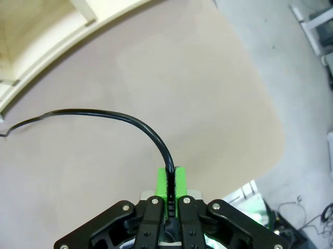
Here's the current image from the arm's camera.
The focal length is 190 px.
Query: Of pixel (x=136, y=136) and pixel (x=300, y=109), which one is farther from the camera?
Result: pixel (x=300, y=109)
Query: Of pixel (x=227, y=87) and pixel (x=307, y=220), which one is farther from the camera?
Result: pixel (x=307, y=220)
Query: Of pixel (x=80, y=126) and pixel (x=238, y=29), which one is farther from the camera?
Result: pixel (x=238, y=29)
